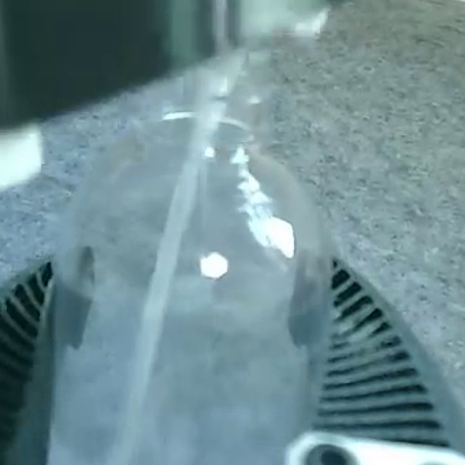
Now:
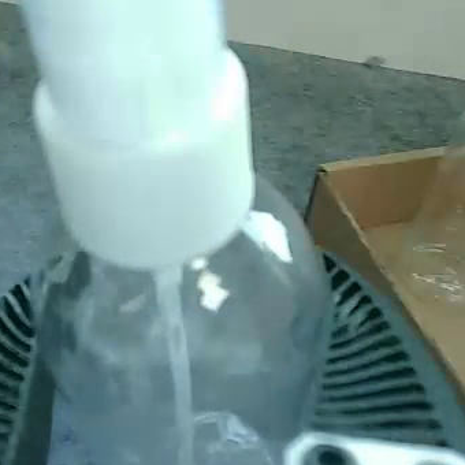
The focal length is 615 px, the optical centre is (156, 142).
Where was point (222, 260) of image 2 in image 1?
moved
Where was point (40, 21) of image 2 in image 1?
moved
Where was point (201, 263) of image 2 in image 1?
moved
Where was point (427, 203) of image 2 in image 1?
out of view
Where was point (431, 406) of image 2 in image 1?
on the gripper
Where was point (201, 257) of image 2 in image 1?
moved
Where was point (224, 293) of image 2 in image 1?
moved
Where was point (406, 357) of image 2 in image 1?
on the gripper
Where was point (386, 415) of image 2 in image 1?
on the gripper
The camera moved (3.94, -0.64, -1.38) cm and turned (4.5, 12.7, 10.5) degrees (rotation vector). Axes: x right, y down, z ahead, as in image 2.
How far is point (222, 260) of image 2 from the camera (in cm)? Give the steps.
Same point in image 1: it moved, so can't triangulate
Depth by eye ≈ 8.3 cm
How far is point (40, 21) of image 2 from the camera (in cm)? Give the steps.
Same point in image 1: it moved, so can't triangulate
Depth by eye ≈ 6.5 cm
